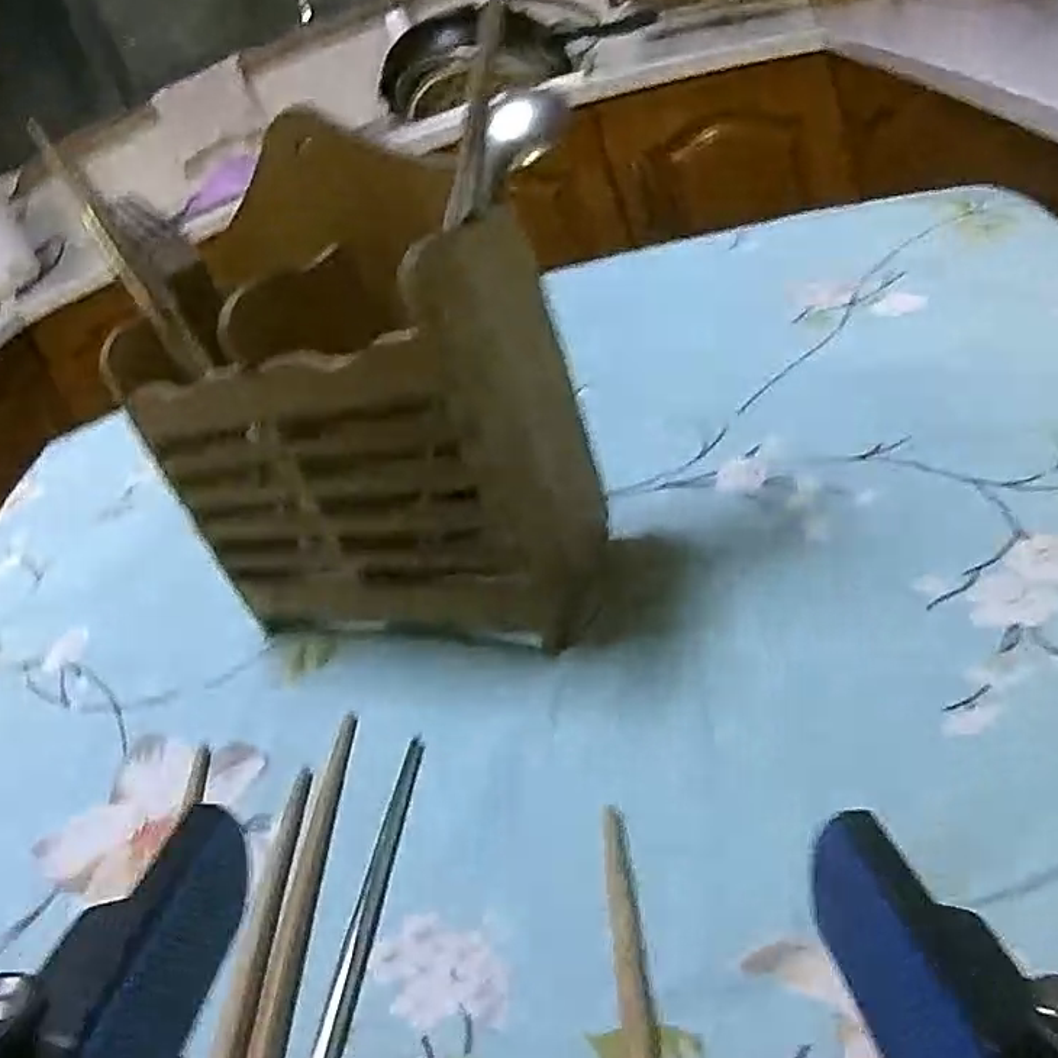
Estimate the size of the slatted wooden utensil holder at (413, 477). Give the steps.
Real span ≈ 13.1 cm
Edge pixels: (311, 264), (414, 627)
Apparent span = √((414 - 311)² + (627 - 264)²) = 377 px
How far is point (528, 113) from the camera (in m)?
0.252
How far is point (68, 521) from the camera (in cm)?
55.0
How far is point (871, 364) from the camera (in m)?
0.371
